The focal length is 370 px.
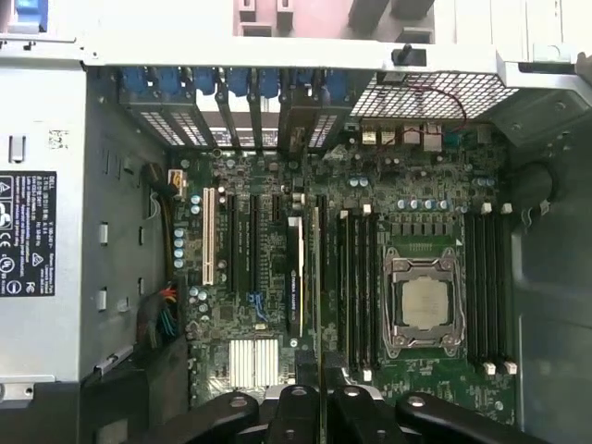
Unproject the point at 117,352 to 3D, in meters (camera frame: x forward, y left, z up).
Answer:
(0.230, 0.112, -0.079)

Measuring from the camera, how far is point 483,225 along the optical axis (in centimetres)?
35.0

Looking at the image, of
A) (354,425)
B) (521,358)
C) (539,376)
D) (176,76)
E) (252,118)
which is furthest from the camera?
(521,358)

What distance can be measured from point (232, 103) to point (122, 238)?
0.115 meters

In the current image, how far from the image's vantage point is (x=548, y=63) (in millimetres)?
221

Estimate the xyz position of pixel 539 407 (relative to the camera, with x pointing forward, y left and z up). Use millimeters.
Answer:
(320, -217, -159)

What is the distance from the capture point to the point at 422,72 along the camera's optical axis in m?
0.201

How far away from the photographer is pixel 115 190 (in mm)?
230

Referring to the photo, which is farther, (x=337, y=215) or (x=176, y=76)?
(x=337, y=215)

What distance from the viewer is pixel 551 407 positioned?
306mm

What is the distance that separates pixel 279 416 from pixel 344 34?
36.8 cm

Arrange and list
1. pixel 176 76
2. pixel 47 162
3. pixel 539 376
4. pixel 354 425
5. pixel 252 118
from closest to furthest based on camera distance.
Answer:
1. pixel 354 425
2. pixel 47 162
3. pixel 176 76
4. pixel 252 118
5. pixel 539 376

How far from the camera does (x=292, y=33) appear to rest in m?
0.364

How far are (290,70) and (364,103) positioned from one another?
83mm

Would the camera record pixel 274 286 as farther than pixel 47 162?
Yes

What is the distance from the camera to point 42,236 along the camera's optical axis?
0.186 m

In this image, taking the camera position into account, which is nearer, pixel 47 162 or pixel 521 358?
pixel 47 162

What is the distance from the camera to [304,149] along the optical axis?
29.9cm

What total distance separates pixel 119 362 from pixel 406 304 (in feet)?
0.786

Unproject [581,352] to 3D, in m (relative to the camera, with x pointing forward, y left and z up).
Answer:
(0.276, -0.218, -0.096)

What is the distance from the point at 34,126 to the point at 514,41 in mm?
443

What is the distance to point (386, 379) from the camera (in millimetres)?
339

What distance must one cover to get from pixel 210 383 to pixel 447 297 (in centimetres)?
23.1
